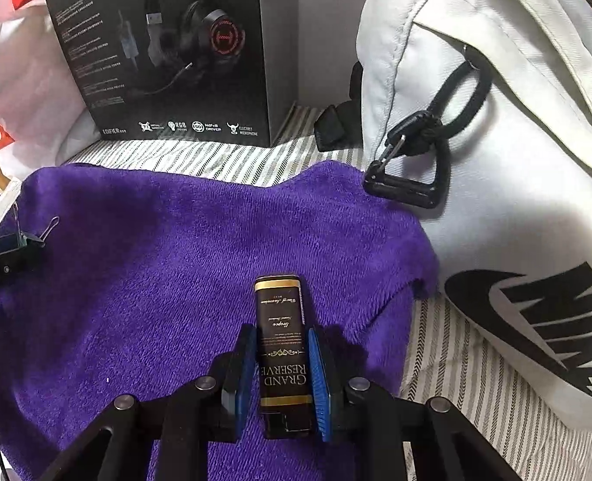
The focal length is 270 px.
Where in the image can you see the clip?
(39, 236)

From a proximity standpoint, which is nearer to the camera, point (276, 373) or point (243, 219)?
point (276, 373)

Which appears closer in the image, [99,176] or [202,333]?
[202,333]

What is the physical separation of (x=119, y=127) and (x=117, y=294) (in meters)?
0.193

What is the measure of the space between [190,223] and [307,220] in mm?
70

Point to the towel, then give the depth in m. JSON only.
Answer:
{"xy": [168, 273], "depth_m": 0.142}

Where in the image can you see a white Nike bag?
(516, 186)

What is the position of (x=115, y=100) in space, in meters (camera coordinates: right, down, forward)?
(-0.171, -0.141, 0.189)

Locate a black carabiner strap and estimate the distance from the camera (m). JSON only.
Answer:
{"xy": [412, 172], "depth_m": 0.095}

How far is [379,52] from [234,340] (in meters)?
0.149

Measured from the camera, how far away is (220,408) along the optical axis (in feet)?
0.214

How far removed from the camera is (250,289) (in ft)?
0.448

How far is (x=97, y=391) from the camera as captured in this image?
0.326ft

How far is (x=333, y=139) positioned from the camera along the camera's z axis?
20.8cm

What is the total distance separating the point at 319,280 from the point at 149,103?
0.211 meters

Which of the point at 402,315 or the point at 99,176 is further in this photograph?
the point at 99,176

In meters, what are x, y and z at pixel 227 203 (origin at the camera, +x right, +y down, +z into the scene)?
(-0.036, -0.020, 0.137)

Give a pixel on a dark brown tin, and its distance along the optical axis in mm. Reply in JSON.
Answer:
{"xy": [282, 342], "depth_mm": 112}

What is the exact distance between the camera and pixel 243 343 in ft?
0.319

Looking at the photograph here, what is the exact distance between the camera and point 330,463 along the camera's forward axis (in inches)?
3.33

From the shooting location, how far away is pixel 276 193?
13.3cm

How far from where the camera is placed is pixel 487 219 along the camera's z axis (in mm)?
80
